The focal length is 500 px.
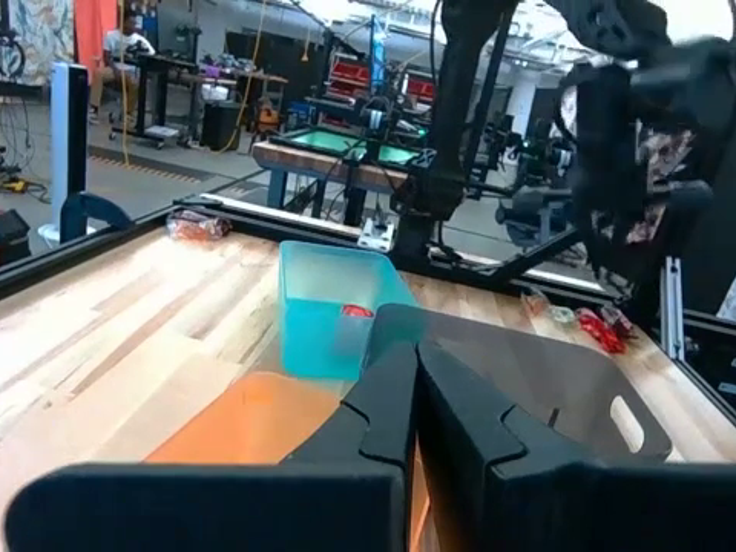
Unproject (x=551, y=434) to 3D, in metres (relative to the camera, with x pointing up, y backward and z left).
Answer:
(-0.021, -0.065, -0.024)

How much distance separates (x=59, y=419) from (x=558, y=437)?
36.0 cm

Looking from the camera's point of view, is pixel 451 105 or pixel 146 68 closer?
pixel 451 105

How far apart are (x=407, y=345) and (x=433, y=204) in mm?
636

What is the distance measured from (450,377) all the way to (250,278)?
1.828 ft

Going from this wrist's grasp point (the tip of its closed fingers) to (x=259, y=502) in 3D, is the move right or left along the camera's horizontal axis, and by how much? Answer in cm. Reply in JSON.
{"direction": "left", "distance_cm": 1.9}

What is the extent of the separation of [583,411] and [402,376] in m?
0.362

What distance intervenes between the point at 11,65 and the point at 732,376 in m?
4.512

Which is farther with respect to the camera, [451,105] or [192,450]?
[451,105]

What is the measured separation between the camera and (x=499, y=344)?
0.410 meters

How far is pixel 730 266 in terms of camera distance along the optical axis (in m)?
2.815

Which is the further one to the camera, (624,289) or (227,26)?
(227,26)

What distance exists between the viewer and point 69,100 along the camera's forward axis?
2362mm

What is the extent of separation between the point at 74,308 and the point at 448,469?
0.480 m

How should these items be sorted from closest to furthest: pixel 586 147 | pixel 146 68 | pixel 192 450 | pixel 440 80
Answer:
1. pixel 192 450
2. pixel 586 147
3. pixel 440 80
4. pixel 146 68

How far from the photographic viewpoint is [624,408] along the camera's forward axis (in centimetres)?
35.7

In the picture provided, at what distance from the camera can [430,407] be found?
0.279 ft

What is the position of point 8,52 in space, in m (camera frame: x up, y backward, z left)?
(1.581, -3.530, 2.548)

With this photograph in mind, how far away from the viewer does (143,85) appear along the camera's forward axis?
4248mm

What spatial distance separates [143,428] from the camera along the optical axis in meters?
0.339

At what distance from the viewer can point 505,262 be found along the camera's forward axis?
0.756 m

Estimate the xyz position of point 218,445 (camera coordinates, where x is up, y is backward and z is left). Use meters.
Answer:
(-0.098, -0.285, 0.086)

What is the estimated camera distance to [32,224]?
2.869 metres

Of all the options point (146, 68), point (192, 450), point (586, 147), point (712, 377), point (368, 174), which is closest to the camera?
point (192, 450)

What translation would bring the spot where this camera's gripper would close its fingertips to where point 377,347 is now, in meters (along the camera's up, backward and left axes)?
(-0.040, -0.309, 0.003)

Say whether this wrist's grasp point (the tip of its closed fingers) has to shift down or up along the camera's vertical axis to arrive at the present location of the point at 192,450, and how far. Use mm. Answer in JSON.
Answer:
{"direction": "down", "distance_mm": 71}

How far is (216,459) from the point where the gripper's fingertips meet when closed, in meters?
0.222
